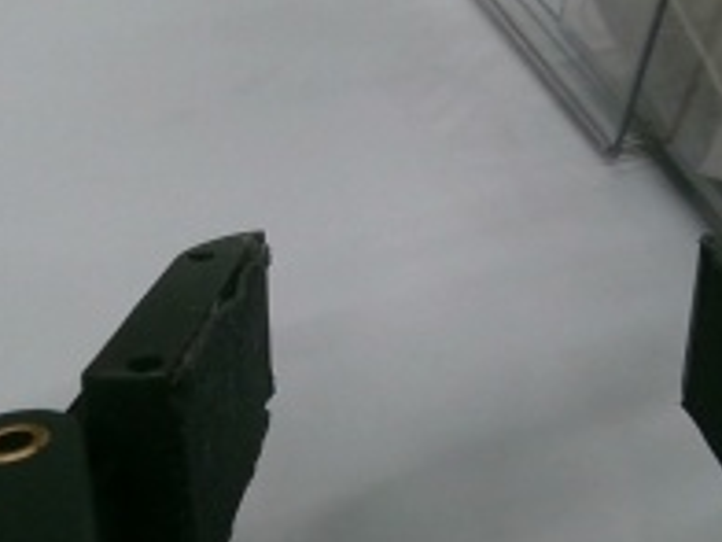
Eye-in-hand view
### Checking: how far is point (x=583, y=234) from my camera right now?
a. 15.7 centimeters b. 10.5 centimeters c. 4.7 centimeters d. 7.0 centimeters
a.

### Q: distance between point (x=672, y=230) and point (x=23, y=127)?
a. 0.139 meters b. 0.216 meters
a.

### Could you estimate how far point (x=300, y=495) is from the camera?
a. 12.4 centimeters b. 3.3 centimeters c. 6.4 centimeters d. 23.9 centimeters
a.

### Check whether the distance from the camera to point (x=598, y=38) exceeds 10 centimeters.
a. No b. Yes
b.

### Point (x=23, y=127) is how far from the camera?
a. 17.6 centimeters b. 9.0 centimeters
a.

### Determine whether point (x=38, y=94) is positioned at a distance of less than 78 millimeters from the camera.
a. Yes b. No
b.

